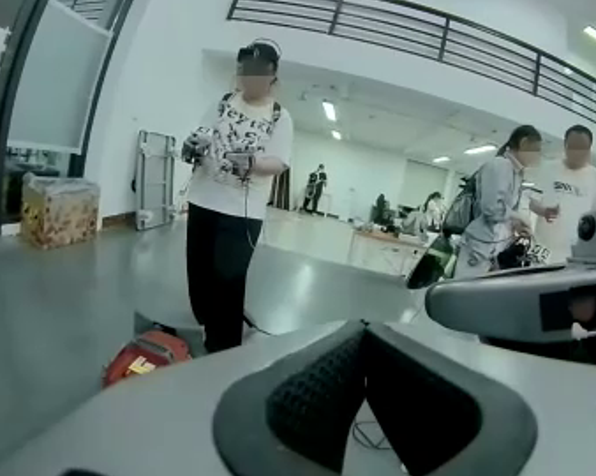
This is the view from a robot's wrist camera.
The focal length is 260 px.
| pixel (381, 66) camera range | 2.75 meters |
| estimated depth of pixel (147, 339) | 0.80 meters |
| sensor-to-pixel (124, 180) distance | 2.83 meters |
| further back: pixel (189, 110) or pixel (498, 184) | pixel (189, 110) |
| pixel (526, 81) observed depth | 2.40 meters |
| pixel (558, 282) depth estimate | 0.09 meters |
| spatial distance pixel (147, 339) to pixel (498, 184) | 1.62 meters |
